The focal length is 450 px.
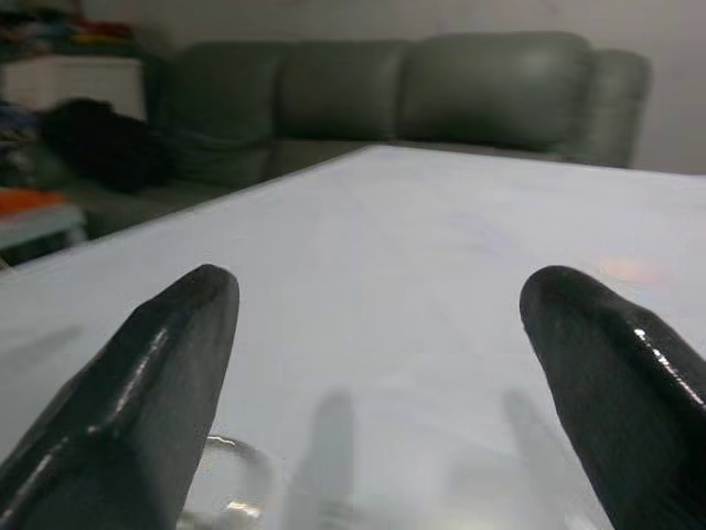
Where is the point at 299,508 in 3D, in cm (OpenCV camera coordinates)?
(-1.7, 8.2, 14.8)

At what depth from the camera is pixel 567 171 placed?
78.7 centimetres

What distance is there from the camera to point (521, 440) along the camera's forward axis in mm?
176

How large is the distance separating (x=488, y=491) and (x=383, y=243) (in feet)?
0.75

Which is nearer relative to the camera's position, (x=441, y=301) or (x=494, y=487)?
(x=494, y=487)

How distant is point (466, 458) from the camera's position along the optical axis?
168 millimetres

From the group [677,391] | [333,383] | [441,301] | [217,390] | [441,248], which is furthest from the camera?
[441,248]

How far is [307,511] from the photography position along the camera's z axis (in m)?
0.15

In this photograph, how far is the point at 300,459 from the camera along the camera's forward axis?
16.7 centimetres

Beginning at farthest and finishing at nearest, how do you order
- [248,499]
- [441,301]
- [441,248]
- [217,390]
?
[441,248] > [441,301] > [248,499] > [217,390]

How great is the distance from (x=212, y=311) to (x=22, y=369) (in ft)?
0.61

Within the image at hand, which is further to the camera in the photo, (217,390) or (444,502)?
(444,502)

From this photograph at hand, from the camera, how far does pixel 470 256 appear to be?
1.117 feet

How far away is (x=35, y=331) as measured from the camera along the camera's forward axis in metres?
0.24

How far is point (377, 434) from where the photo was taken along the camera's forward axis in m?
0.18

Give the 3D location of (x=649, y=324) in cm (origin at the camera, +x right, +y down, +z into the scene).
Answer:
(4.7, 1.0, 7.0)

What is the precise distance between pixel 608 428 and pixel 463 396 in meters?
0.13

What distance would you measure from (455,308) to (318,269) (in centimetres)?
10.1

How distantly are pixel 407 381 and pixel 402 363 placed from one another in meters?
0.01

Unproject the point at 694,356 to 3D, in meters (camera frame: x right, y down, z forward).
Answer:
(0.050, 0.014, 0.065)

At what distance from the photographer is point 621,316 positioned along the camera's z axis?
0.236ft

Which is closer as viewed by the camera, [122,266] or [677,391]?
[677,391]

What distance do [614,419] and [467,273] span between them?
0.25 meters
